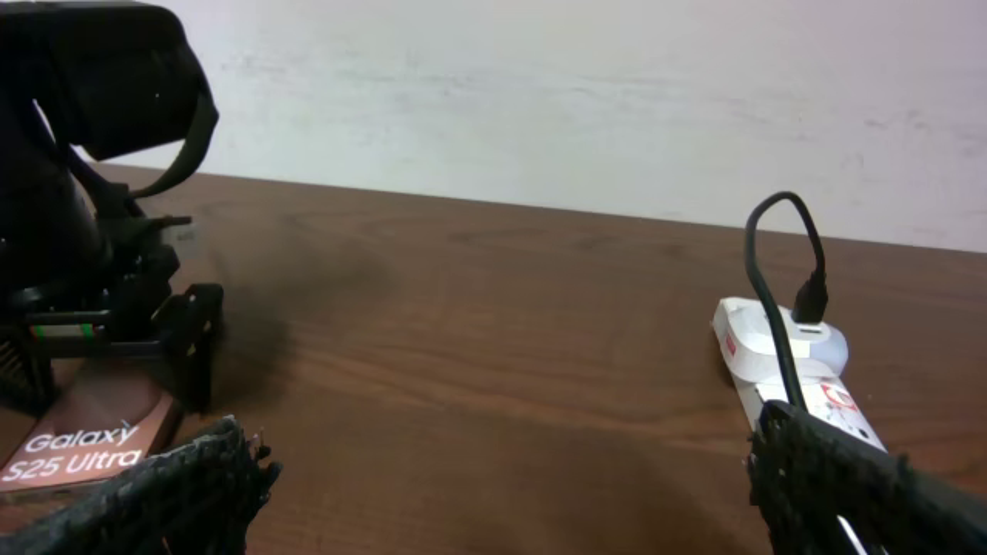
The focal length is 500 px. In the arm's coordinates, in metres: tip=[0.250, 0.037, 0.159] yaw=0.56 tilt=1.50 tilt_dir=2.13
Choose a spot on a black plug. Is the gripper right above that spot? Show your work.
Black plug: pixel (813, 298)
Where the gripper would land: below the picture
Offset right in the picture: about 0.215 m
Offset up in the picture: about 0.216 m
Picture right, in the arm's axes = (cos(yaw), sin(yaw)) = (cos(0.56), sin(0.56)) = (0.847, 0.531)
Picture up, in the arm's axes = (-sin(yaw), cos(yaw)) = (-0.531, 0.847)
Move = offset right * picture right + offset up * picture up = 0.215 * (0.847, 0.531) + 0.216 * (-0.531, 0.847) = (0.067, 0.297) m
New position = tip + move = (0.250, 0.037) + (0.067, 0.297) = (0.317, 0.334) m
Distance to move = sqrt(0.067^2 + 0.297^2) = 0.304 m
Lined up (within 0.02 m)? 0.304 >= 0.02, so no
